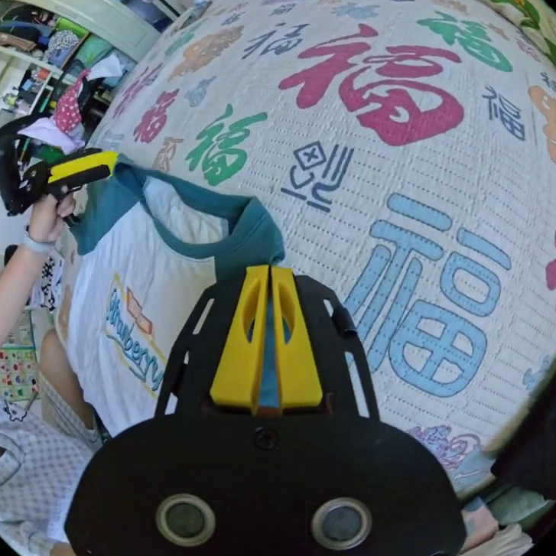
Tell me the distance from the viewpoint to the spot at pixel (262, 83). -> 195mm
Tell me the distance from the viewpoint to the spot at pixel (106, 211). -> 311mm
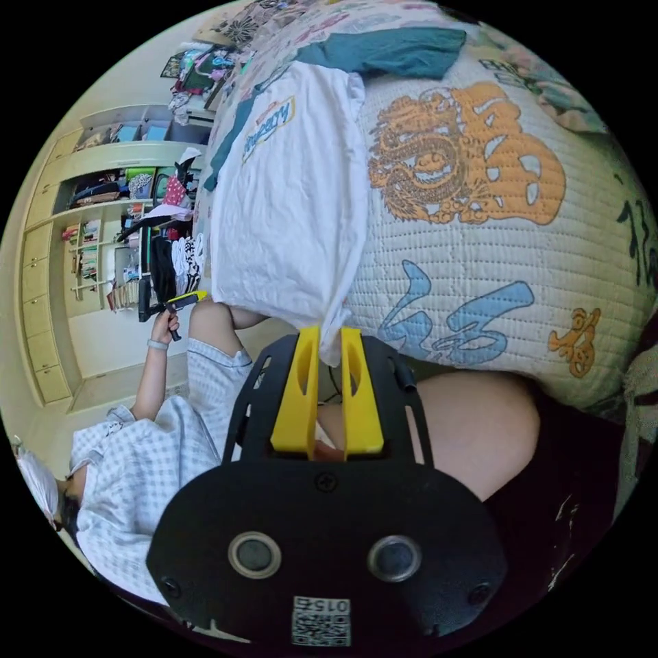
Tell me the distance from the viewpoint to the spot at pixel (299, 191). -> 201mm
Tell me the distance from the viewpoint to the spot at pixel (230, 241). -> 370mm
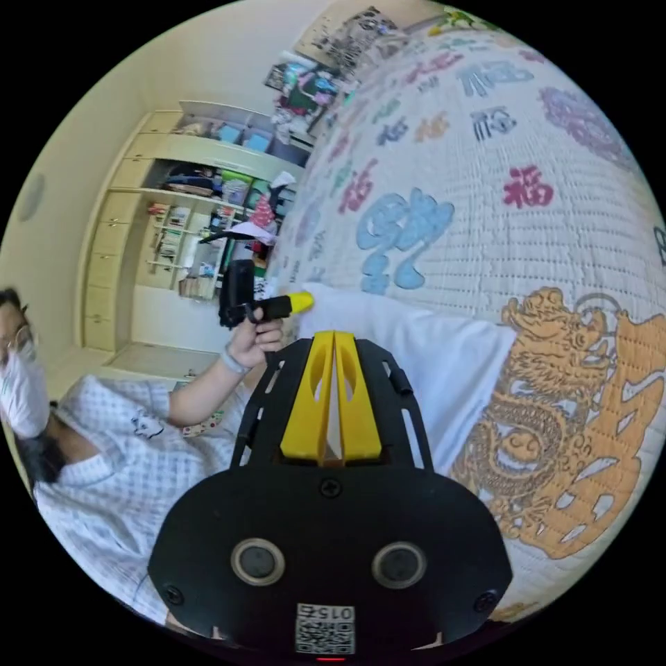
Tell me the distance from the viewpoint to the spot at pixel (475, 337). -> 110mm
Tell me the distance from the viewpoint to the spot at pixel (242, 174). -> 1611mm
